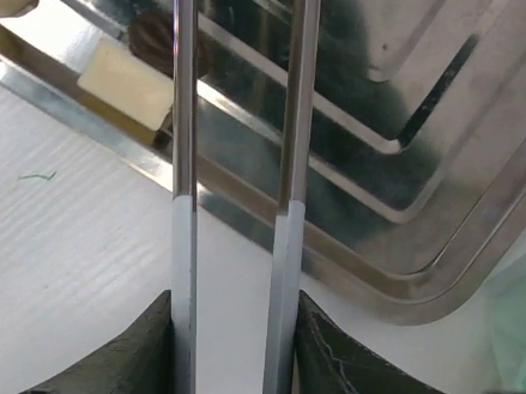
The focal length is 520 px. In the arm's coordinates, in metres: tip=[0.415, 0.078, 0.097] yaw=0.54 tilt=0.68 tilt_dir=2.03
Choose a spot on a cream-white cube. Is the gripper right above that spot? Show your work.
Cream-white cube: at (127, 84)
Where the gripper would land: (224, 239)
Gap right in the image: about -0.038 m
Gap up in the image: about 0.066 m
Image right, in the arm's axes = (cos(yaw), sin(yaw)) = (cos(0.54), sin(0.54)) = (0.858, 0.514)
Image up, in the arm's axes = (-sin(yaw), cos(yaw)) = (-0.514, 0.858)
Move = gap right * image right + gap up * image up = -0.038 * (0.858, 0.514) + 0.066 * (-0.514, 0.858) = (-0.067, 0.037) m
Goal = tip + move = (0.415, 0.078) + (-0.067, 0.037) = (0.348, 0.115) m
Distance to move = sqrt((-0.067)^2 + 0.037^2) = 0.077 m
Lined up (within 0.02 m)? 0.077 >= 0.02, so no
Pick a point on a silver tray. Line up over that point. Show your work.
Silver tray: at (472, 90)
Where the gripper would land: (224, 239)
Gap right in the image: about 0.108 m
Gap up in the image: about 0.065 m
Image right, in the arm's axes = (cos(yaw), sin(yaw)) = (cos(0.54), sin(0.54)) = (0.858, 0.514)
Image up, in the arm's axes = (-sin(yaw), cos(yaw)) = (-0.514, 0.858)
Move = gap right * image right + gap up * image up = 0.108 * (0.858, 0.514) + 0.065 * (-0.514, 0.858) = (0.059, 0.111) m
Goal = tip + move = (0.415, 0.078) + (0.059, 0.111) = (0.474, 0.189) m
Distance to move = sqrt(0.059^2 + 0.111^2) = 0.126 m
Lined up before the move (within 0.02 m)? 0.126 >= 0.02, so no
